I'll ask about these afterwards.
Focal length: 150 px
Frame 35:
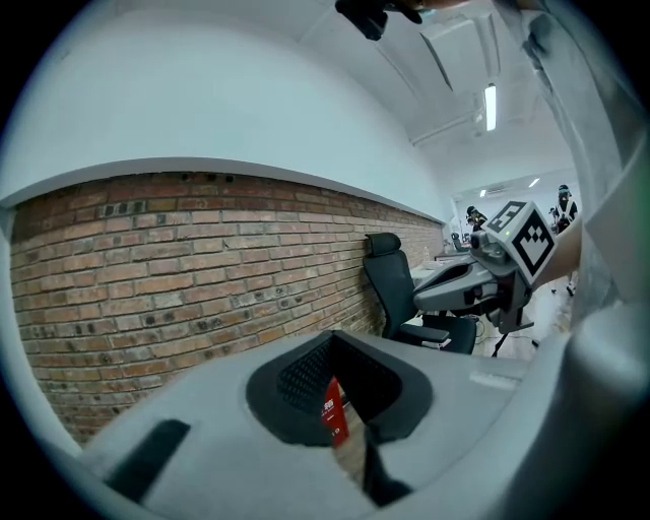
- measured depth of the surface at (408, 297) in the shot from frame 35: 3.4 ft.
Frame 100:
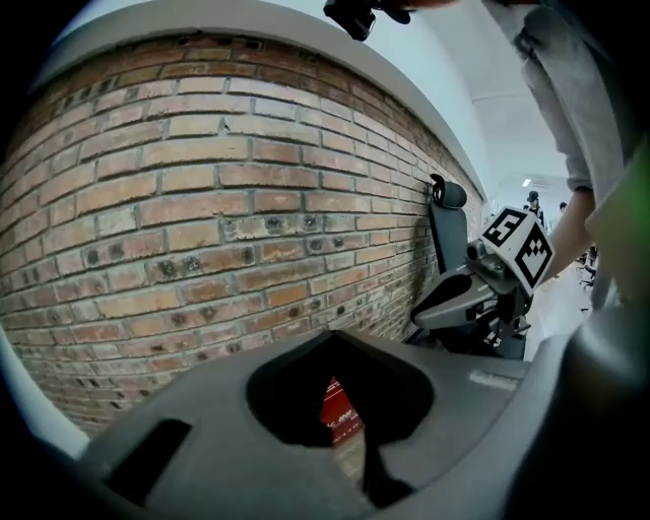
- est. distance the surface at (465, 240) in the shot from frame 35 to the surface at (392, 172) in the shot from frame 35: 12.5 ft.
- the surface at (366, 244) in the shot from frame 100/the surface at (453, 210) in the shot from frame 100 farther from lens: The surface at (453, 210) in the shot from frame 100.
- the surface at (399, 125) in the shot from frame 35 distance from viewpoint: 6.0 ft.
